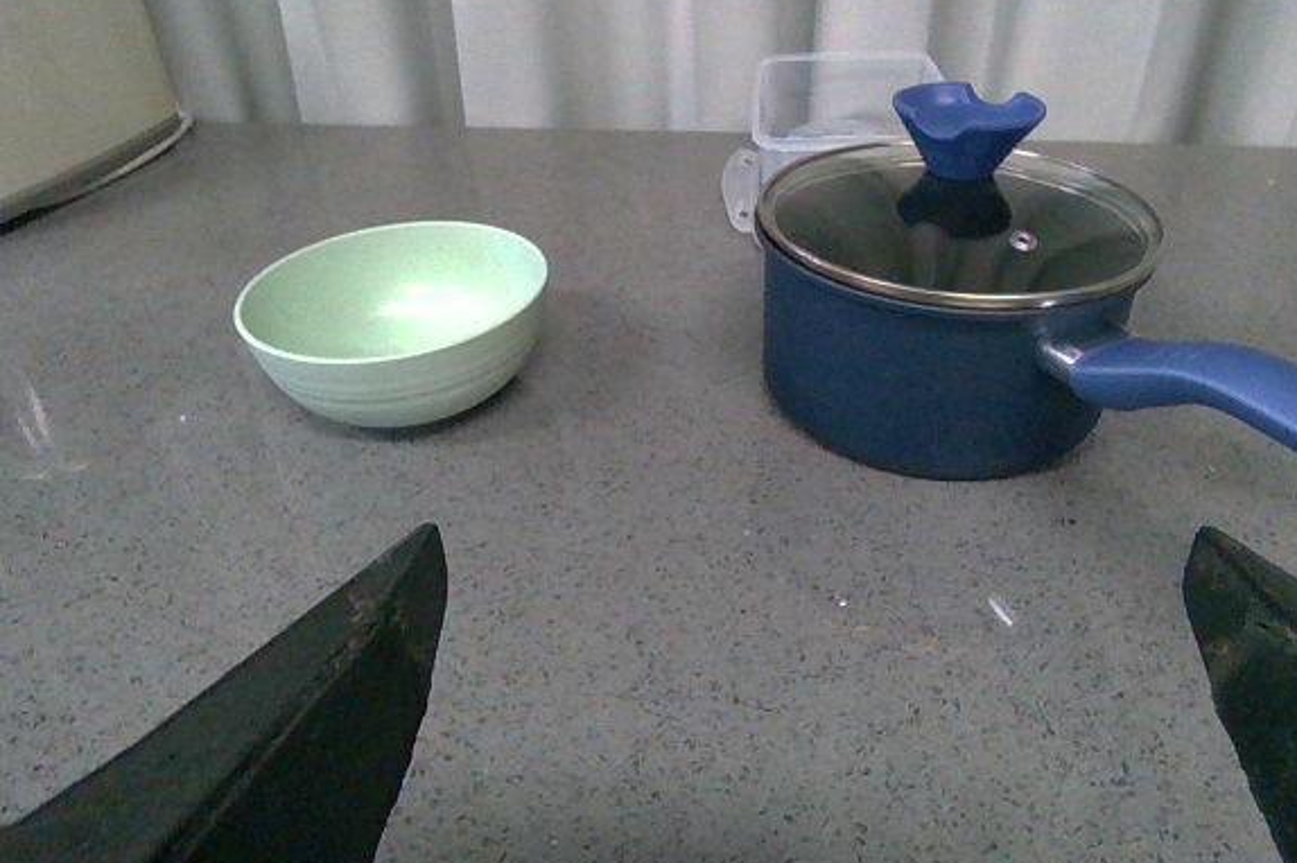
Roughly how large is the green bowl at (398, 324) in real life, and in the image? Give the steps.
True span ≈ 12.6 cm
Opposite edges: (236, 324), (538, 324)
Span in the image = 538 − 236 = 302 px
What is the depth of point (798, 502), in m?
0.36
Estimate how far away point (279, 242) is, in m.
0.58
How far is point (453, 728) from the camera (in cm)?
27.2
